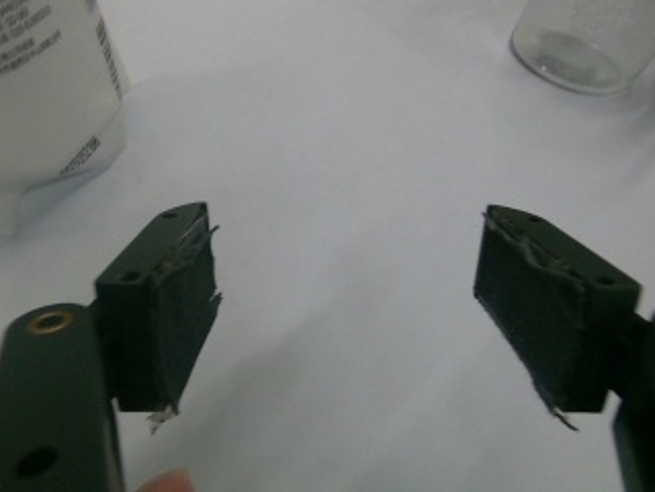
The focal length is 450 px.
Measured from the camera, point (273, 353) is 14.3 centimeters away.
From where the picture was taken, point (158, 306) is about 7.4 centimeters away.
Point (492, 78) appears at a camera distance of 26.2 centimeters.
The scene depth at point (179, 456) is 12.1 centimeters.
By my estimate, point (125, 355) is 7.4 centimeters from the camera.
From the camera's viewpoint, the closer of point (494, 341) and point (295, 124) is point (494, 341).
